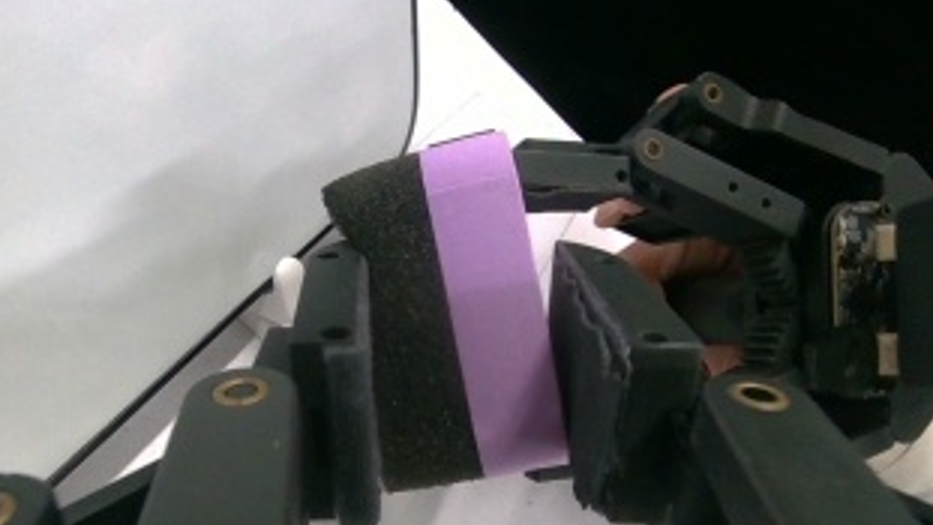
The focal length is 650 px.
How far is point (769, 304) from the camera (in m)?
0.172
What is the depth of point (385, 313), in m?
0.122
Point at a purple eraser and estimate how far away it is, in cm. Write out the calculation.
Pixel: (466, 169)
Opposite edges: (452, 313), (541, 296)
Apparent span = sqrt((541 - 452)^2 + (313 - 296)^2) = 91 px
True span ≈ 1.6 cm
Depth = focal length * true span / apparent span = 650 * 1.6 / 91 = 11.4 cm
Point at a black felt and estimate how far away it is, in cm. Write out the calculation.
Pixel: (379, 205)
Opposite edges: (370, 170), (433, 485)
Apparent span = sqrt((433 - 370)^2 + (485 - 170)^2) = 321 px
True span ≈ 6.0 cm
Depth = focal length * true span / apparent span = 650 * 6.0 / 321 = 12.1 cm
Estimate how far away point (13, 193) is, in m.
0.122
